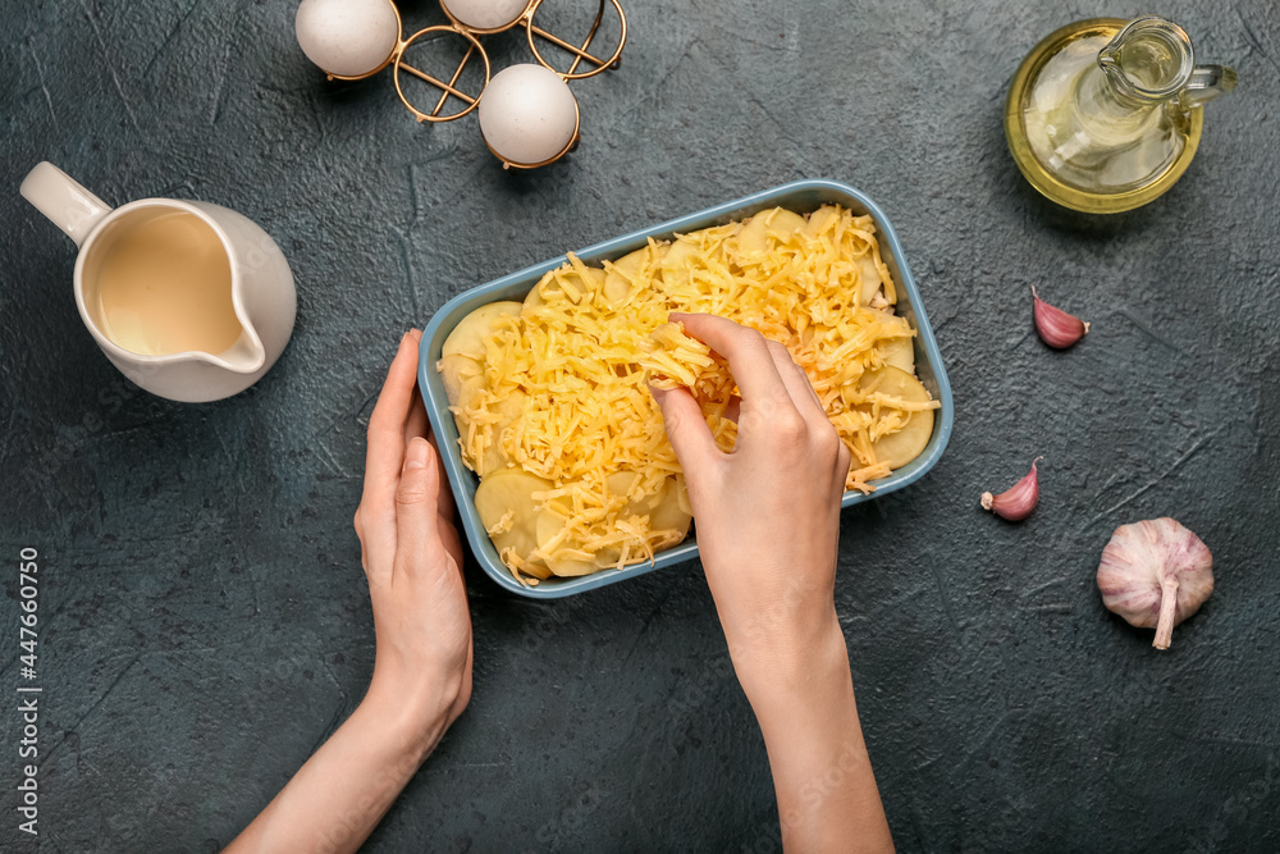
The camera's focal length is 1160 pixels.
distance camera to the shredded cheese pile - 50 centimeters
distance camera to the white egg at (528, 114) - 53 centimeters
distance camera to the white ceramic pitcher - 50 centimeters
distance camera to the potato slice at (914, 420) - 51 centimeters
